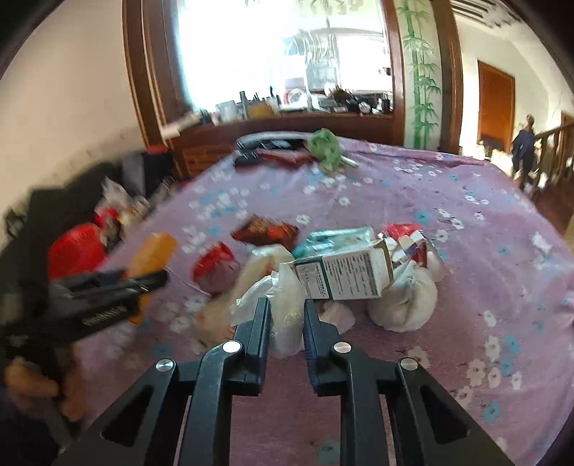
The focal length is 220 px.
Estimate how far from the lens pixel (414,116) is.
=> Approx. 709 mm
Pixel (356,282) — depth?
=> Approx. 136 mm
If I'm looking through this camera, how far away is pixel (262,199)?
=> Approx. 373 mm
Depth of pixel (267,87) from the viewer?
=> Approx. 817 mm
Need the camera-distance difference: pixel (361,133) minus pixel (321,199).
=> Approx. 360 mm
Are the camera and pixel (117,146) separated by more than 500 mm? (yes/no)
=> Yes
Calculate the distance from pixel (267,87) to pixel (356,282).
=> Approx. 1028 mm
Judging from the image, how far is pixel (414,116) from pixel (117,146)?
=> Approx. 1828 mm
